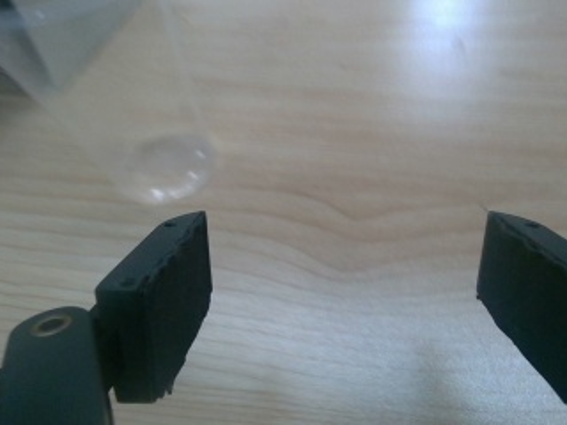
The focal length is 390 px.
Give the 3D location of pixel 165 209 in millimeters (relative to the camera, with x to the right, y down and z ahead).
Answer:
(-54, -1, 182)

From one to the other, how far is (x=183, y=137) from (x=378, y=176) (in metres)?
0.105

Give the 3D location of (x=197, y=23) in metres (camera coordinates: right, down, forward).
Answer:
(-0.061, -0.136, 0.281)

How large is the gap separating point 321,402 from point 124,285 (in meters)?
0.086

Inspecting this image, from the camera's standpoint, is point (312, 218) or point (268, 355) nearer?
point (268, 355)

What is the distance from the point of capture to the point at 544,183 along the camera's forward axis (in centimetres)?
16.1

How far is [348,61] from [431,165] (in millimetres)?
95

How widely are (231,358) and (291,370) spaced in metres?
0.022

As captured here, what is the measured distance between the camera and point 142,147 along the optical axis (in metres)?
0.209

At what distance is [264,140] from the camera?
0.200 m

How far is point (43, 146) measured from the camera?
8.72 inches

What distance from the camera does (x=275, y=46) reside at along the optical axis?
0.820 feet

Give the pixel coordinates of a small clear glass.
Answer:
(169, 167)

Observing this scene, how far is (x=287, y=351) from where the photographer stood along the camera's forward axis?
0.449ft

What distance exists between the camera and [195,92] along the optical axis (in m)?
0.232

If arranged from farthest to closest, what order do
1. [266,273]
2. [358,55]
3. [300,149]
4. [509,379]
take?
[358,55], [300,149], [266,273], [509,379]

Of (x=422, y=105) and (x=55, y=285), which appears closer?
(x=55, y=285)

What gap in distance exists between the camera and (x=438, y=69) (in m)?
0.215
